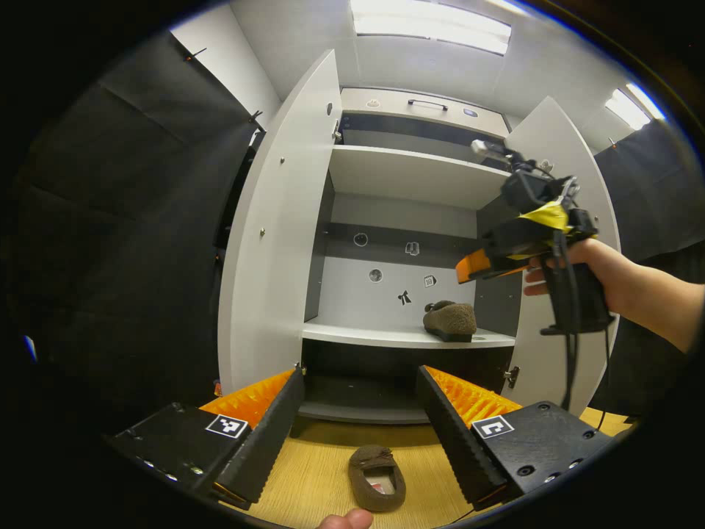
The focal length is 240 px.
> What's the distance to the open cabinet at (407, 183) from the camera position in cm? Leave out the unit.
60.5
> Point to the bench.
can't see any bench
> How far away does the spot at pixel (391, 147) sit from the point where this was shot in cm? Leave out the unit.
66.8
